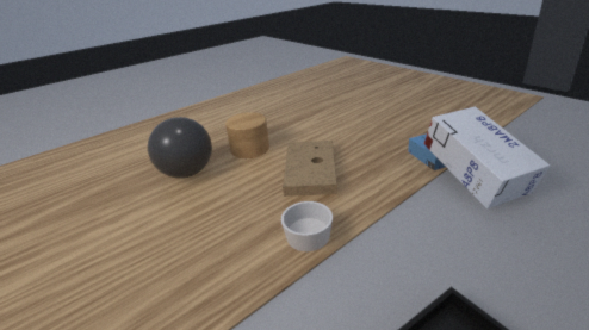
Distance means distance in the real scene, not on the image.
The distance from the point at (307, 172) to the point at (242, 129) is 0.080 m.
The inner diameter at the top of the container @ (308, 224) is 0.033 m.
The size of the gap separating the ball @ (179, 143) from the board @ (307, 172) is 0.070 m.
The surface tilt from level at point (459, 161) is 90 degrees.
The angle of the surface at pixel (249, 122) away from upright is 88 degrees.
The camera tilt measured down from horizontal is 31 degrees.
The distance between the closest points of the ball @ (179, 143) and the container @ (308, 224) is 0.104 m.
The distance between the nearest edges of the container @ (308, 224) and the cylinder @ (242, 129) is 0.111 m.
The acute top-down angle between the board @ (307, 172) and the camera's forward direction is 5 degrees.
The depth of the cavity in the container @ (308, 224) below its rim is 0.013 m.
